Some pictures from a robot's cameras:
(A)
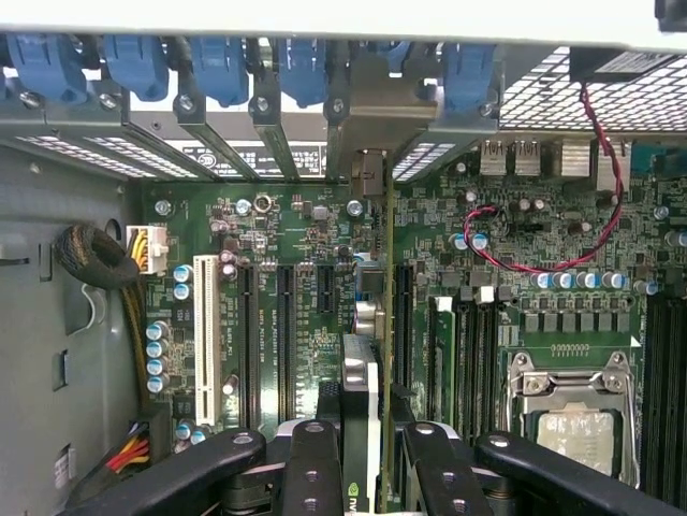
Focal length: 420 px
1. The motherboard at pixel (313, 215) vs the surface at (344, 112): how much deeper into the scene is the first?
11.2 centimetres.
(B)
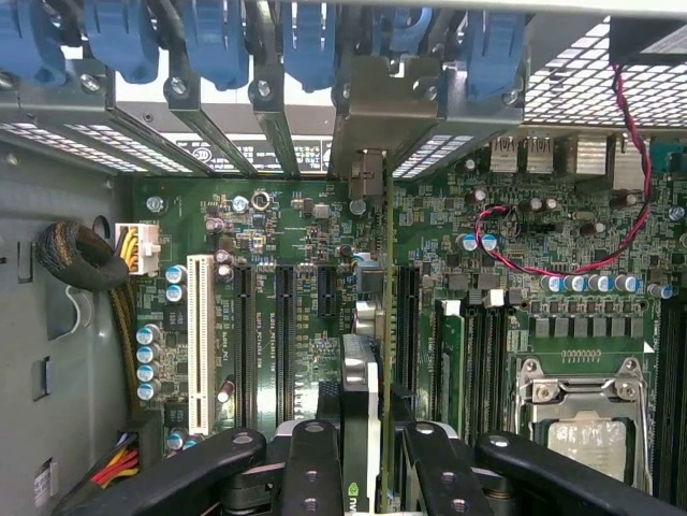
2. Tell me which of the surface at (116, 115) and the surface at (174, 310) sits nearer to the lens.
The surface at (116, 115).
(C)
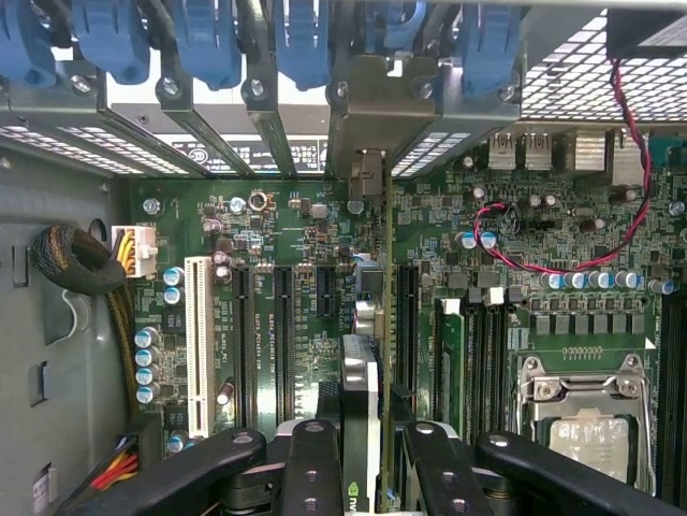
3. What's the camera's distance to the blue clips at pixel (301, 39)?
8.8 centimetres.
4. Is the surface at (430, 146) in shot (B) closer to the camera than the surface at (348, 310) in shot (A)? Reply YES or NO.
YES.
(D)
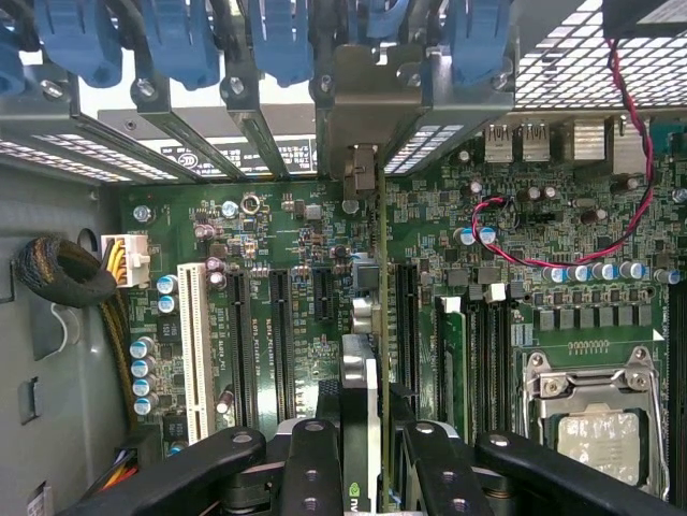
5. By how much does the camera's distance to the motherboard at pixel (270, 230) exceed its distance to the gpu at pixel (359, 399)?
7.7 centimetres.
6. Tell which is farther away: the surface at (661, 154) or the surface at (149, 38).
The surface at (661, 154).
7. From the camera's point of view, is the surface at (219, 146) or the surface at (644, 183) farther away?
The surface at (644, 183).
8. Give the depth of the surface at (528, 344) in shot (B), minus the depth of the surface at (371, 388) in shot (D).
9.0 centimetres.
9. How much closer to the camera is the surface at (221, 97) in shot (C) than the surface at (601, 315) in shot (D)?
11.2 centimetres.
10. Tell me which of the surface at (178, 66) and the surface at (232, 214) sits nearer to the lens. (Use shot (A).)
The surface at (178, 66).
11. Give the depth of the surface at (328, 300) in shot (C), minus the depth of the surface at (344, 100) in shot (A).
9.8 centimetres.
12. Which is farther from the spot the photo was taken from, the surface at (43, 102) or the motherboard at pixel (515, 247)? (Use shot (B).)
The motherboard at pixel (515, 247).
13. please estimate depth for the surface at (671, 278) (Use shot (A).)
23.3 centimetres.
